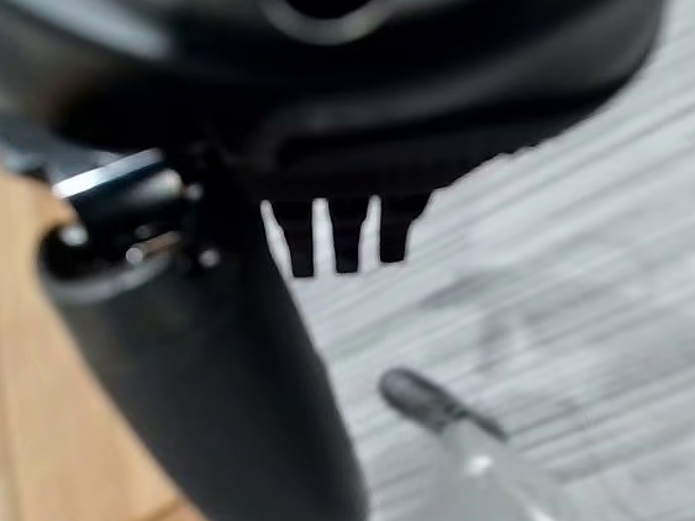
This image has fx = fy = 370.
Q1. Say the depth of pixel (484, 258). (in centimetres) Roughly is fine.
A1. ~62 centimetres

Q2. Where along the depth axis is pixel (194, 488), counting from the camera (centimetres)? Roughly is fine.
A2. ~10 centimetres

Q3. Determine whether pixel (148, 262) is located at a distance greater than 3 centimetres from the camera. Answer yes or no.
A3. yes

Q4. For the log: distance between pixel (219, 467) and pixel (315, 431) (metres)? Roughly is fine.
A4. ~0.03 metres

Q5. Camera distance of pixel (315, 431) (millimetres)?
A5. ~111 millimetres

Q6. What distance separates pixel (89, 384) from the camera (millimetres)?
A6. ~355 millimetres

